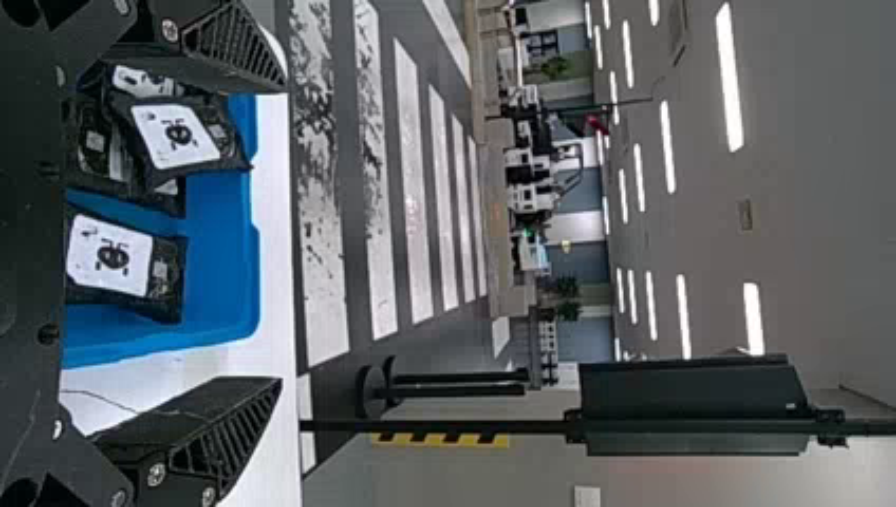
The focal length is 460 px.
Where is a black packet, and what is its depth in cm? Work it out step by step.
Position in the image: (125, 265)
Edges: (115, 304), (130, 229)
Span in pixels = sqrt((130 - 115)^2 + (304 - 229)^2) = 76 px
Actual span: about 6.5 cm
Distance from the camera = focal length * actual span / span in pixels = 460 * 6.5 / 76 = 39.3 cm
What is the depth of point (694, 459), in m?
2.166
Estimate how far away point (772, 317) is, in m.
3.561
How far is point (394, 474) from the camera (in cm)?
254.0
